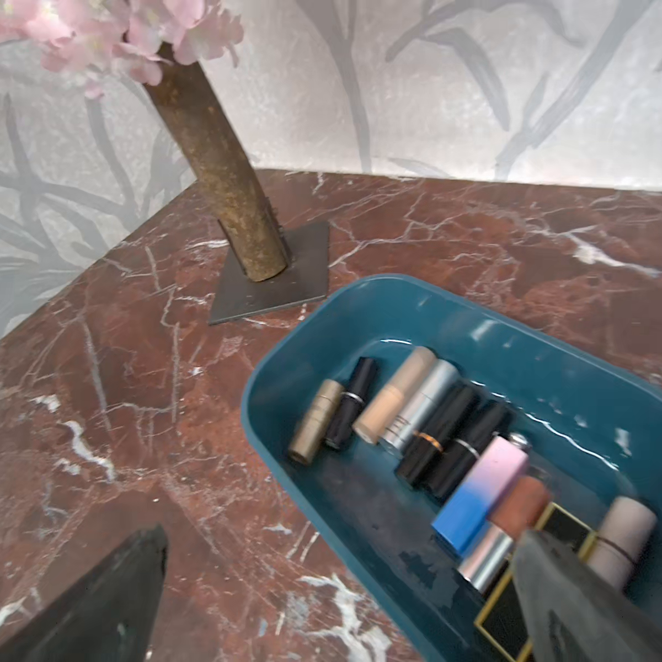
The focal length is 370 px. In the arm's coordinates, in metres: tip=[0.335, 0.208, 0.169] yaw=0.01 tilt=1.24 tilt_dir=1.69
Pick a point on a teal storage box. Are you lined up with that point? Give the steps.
Teal storage box: at (565, 367)
Going straight down, the gripper lands at: (400, 614)
Gap right in the picture ≈ 0.108 m
Gap up in the picture ≈ 0.112 m
Picture right, in the arm's axes = (cos(yaw), sin(yaw)) = (cos(0.01), sin(0.01)) = (1.000, 0.010)
Picture up, in the arm's axes = (-sin(yaw), cos(yaw)) = (-0.010, 1.000)
Move = gap right × picture right + gap up × picture up = 0.108 × (1.000, 0.010) + 0.112 × (-0.010, 1.000) = (0.107, 0.113) m
Target = tip + move = (0.335, 0.208) + (0.107, 0.113) = (0.442, 0.321) m
Length of the move = √(0.107² + 0.113²) = 0.156 m
Lined up (within 0.02 m)? 0.156 ≥ 0.02, so no
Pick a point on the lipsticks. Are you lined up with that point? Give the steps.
Lipsticks: at (421, 410)
Going straight down, the gripper lands at: (400, 614)
Gap right in the picture ≈ 0.020 m
Gap up in the picture ≈ 0.119 m
Picture right, in the arm's axes = (cos(yaw), sin(yaw)) = (cos(0.01), sin(0.01)) = (1.000, 0.010)
Picture up, in the arm's axes = (-sin(yaw), cos(yaw)) = (-0.010, 1.000)
Move = gap right × picture right + gap up × picture up = 0.020 × (1.000, 0.010) + 0.119 × (-0.010, 1.000) = (0.019, 0.119) m
Target = tip + move = (0.335, 0.208) + (0.019, 0.119) = (0.354, 0.327) m
Length of the move = √(0.019² + 0.119²) = 0.121 m
Lined up (within 0.02 m)? 0.121 ≥ 0.02, so no
